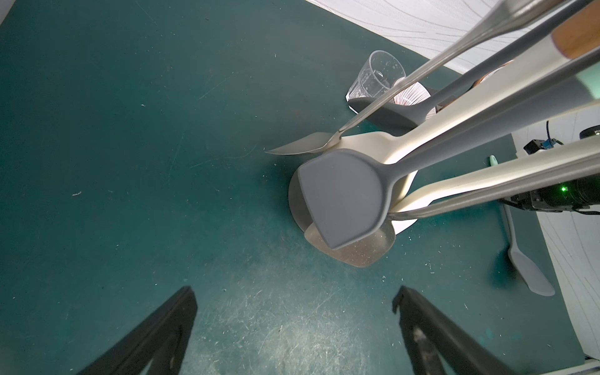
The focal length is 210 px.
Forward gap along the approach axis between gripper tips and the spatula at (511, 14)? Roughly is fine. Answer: 7 cm
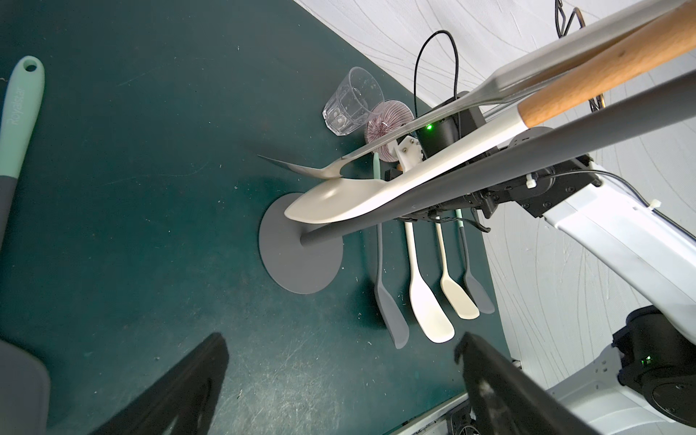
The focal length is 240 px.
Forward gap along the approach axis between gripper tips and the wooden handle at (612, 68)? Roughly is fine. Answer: 6 cm
